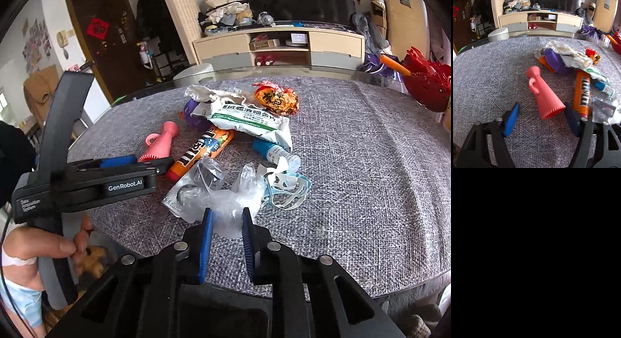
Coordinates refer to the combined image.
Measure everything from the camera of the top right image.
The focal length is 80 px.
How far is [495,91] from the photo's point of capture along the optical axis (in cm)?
14.5

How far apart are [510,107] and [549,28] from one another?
1.54m

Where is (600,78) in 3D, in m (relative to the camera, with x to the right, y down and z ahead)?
(0.122, -0.011, 0.118)

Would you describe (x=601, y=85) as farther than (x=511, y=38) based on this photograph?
No

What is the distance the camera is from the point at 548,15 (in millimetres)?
935

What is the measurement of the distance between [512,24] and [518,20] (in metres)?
0.11

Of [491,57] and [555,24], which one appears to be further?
[555,24]

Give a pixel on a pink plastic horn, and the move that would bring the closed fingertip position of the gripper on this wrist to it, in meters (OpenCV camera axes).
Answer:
[544,95], offset (0.002, -0.018, -0.025)

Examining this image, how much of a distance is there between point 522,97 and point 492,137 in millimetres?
93

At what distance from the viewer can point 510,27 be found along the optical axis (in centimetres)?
106.6

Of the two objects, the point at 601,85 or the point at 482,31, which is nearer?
the point at 601,85

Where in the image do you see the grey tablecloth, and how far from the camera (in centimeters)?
(477, 77), 16.7 centimeters

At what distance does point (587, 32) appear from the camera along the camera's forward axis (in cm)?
102.4

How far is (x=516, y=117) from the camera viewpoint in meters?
0.10

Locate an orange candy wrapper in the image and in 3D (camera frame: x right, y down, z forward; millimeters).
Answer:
[581, 93], at (69, 15, 109)

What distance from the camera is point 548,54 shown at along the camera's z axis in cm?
14.8

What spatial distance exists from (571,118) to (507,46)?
280 mm

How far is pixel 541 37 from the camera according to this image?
0.28 meters

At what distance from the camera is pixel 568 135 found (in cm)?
9.7

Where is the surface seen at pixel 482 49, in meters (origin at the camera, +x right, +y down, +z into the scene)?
(-0.235, -0.146, 0.256)
